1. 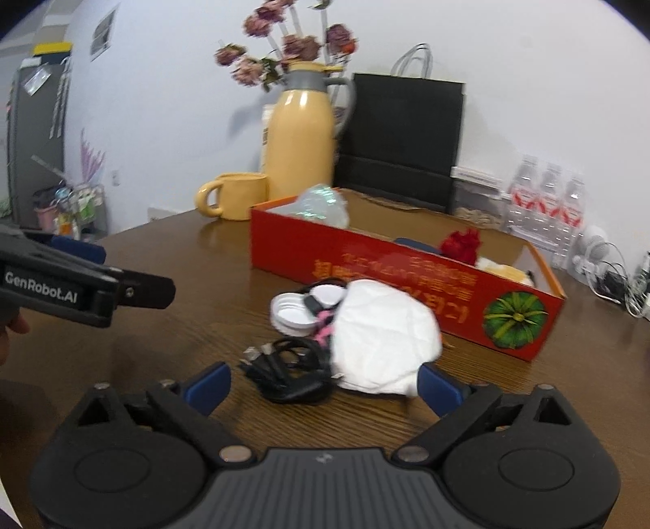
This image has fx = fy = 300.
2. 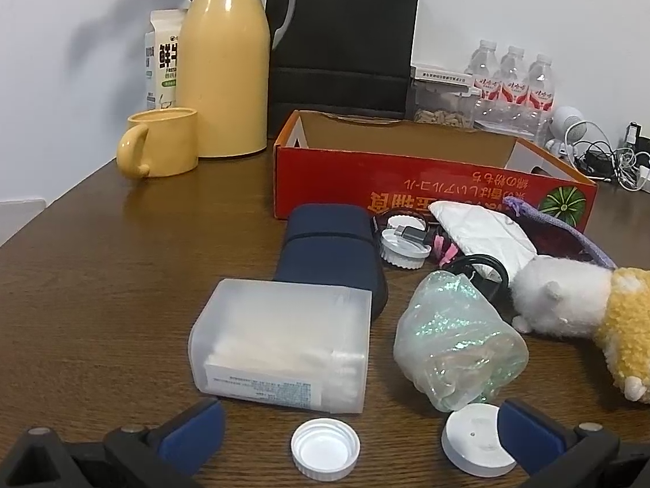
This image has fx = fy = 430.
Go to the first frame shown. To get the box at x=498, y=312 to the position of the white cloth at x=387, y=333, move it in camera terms 10.7 centimeters left, 1.1 centimeters down and 2.3 centimeters back.
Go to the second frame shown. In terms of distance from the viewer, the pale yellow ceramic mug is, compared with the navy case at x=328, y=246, farther.
